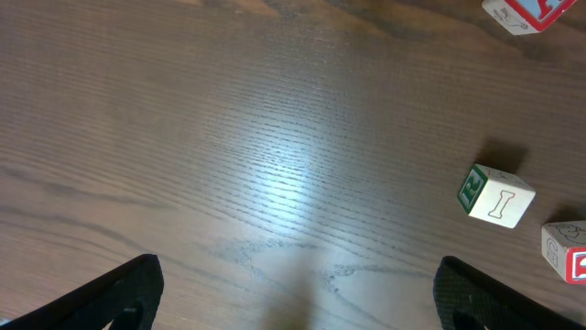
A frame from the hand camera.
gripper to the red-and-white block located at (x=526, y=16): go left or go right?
Right
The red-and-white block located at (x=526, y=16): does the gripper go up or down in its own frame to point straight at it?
Up
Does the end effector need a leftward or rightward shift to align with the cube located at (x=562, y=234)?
Right
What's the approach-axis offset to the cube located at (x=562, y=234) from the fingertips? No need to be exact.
10 centimetres
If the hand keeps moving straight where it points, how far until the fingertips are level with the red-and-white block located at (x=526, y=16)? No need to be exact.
10 centimetres
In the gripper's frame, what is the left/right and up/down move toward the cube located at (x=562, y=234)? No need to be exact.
19 centimetres to the right / 6 centimetres down
